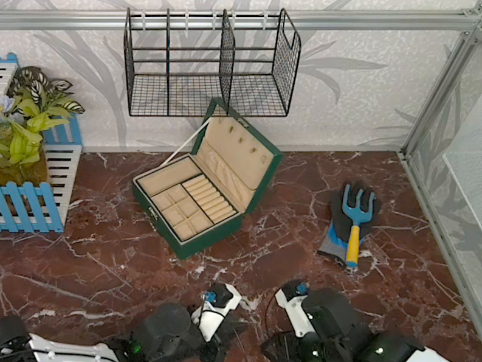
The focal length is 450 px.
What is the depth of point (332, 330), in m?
0.660
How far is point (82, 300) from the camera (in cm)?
95.3
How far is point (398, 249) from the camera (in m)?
1.036
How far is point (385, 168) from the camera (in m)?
1.196
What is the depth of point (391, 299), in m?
0.956
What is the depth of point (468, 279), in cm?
103.2
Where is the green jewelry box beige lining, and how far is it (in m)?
(193, 199), 1.052 m
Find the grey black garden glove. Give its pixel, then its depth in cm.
(333, 247), 103.0 cm
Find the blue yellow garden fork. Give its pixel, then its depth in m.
(357, 213), 1.073 m
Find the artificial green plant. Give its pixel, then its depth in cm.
(14, 125), 89.9 cm
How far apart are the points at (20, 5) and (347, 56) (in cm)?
75.1
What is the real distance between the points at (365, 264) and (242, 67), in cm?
54.2
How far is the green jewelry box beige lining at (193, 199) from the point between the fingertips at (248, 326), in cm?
34.7
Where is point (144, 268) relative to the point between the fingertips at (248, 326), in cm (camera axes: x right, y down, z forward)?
-19.9, -6.7, 19.9
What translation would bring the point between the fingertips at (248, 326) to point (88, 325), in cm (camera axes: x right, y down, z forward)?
-30.9, 3.7, 12.2
